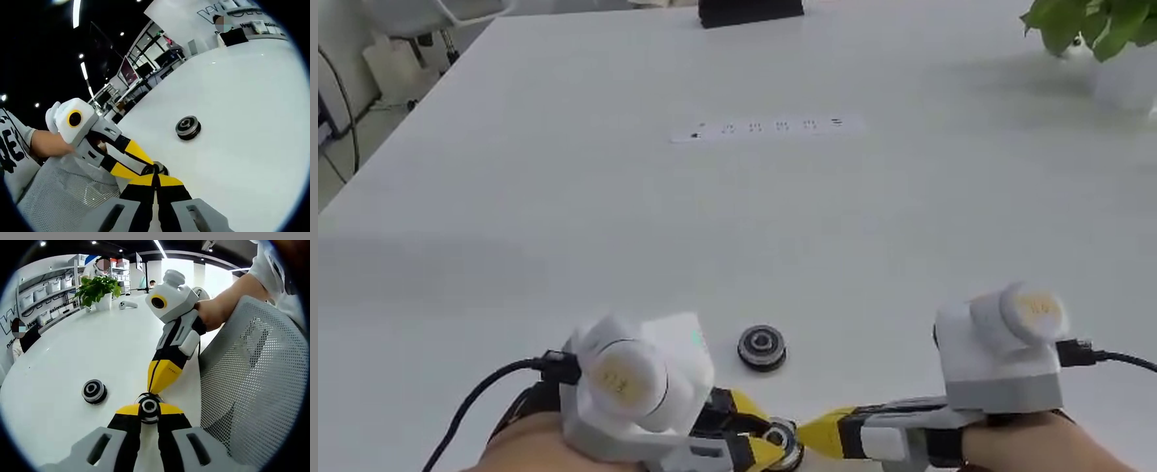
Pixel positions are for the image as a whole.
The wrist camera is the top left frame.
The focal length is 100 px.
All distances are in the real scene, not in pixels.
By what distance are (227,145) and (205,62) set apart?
50.6cm

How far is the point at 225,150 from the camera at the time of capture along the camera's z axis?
0.341 ft

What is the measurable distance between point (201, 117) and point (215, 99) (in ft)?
0.184

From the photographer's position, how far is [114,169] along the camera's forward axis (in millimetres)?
129

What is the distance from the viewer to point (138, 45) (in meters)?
2.713

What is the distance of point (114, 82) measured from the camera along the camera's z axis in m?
3.669

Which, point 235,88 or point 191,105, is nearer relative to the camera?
point 235,88

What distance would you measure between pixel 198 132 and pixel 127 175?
125mm

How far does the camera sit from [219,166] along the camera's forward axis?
0.314 feet

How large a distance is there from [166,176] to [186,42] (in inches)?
87.79

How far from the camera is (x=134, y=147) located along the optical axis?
147mm

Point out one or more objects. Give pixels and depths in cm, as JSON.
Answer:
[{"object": "wheel", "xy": [160, 169], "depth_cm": 13.4}]

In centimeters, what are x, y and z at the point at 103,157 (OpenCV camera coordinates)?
(-8.1, 5.3, 13.5)

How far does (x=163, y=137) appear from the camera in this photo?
212 mm

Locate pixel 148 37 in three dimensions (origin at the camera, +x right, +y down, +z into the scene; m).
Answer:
(-0.233, -2.641, 2.344)

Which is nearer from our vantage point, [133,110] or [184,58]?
[133,110]

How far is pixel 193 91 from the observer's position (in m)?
0.277

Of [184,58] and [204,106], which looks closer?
[204,106]
